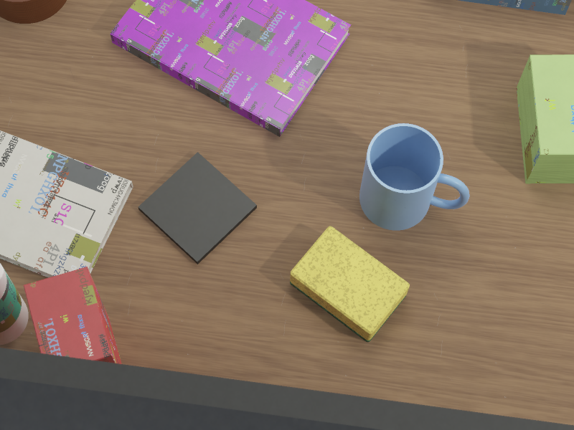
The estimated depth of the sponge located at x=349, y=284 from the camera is 4.1 feet.
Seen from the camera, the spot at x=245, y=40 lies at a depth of 4.5 feet.
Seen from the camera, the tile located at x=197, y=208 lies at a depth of 4.3 feet.
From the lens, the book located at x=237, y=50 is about 4.5 feet away.
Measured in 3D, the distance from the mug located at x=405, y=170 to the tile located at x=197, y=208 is 0.8 feet.
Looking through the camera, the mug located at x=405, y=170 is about 4.4 feet away.
